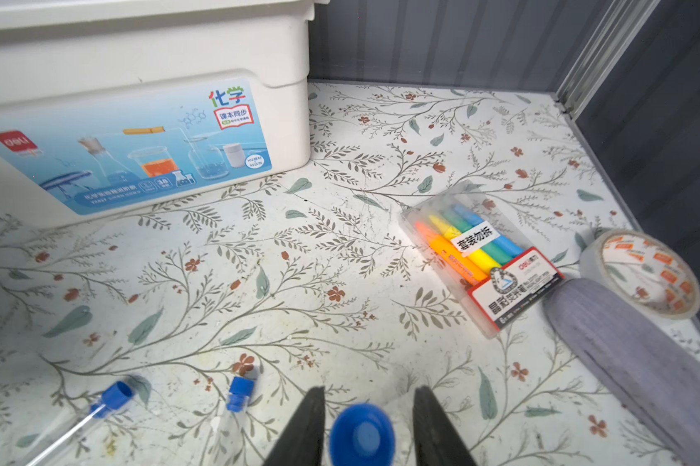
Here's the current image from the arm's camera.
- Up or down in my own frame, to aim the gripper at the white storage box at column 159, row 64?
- up
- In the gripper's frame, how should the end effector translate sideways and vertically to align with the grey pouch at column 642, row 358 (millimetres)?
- right: 202 mm, down: 76 mm
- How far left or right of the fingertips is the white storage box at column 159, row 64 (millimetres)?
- left: 144 mm
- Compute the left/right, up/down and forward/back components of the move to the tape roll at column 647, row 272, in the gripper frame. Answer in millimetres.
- right: 292 mm, down: 69 mm, forward: 182 mm
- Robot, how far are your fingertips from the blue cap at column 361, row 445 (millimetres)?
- 18 mm
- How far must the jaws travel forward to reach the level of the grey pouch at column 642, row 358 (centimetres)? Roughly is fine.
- 8 cm
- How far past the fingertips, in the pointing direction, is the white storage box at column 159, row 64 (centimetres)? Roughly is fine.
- 17 cm
